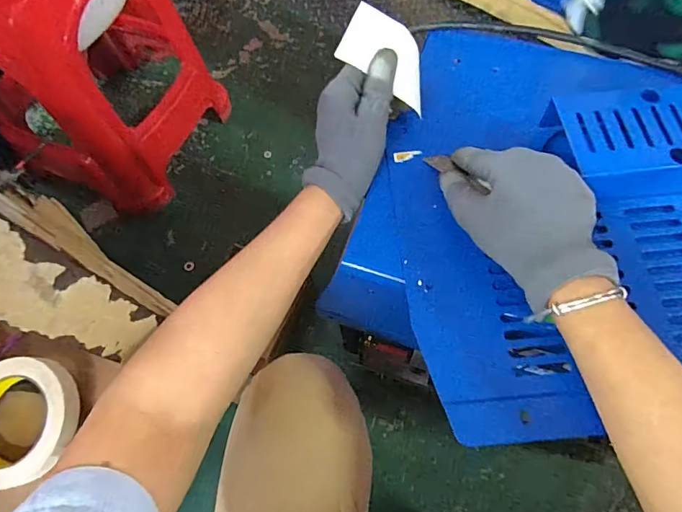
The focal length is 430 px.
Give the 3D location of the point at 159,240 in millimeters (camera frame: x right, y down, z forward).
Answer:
(-404, -35, 975)

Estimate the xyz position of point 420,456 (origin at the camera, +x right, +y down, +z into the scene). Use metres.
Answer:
(0.135, 0.339, 0.742)

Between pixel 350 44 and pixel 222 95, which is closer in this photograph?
pixel 350 44

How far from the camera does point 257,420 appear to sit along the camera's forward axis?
392mm

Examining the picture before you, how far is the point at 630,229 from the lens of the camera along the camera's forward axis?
0.34 m

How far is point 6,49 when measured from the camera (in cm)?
64.2

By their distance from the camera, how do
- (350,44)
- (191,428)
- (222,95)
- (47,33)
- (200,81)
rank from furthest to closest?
(222,95), (200,81), (47,33), (350,44), (191,428)

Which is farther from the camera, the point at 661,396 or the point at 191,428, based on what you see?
the point at 191,428

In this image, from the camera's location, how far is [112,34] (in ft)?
3.45

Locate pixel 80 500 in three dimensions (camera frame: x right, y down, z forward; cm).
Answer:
(-12.8, 12.0, 21.9)

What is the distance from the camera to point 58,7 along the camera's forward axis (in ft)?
2.12

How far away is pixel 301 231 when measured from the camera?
0.33 metres

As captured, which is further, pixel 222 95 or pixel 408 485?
pixel 222 95

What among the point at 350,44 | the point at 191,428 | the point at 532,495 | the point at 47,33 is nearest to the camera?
the point at 191,428

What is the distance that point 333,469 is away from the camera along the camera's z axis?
1.304 ft

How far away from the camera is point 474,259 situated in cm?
34.5

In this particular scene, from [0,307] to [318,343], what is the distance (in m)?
0.63

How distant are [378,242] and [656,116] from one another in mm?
243

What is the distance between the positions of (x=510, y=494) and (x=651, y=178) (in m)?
0.60

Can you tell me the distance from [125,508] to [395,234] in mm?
252

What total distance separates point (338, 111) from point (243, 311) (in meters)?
0.18

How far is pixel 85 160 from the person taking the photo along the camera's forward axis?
0.82 m
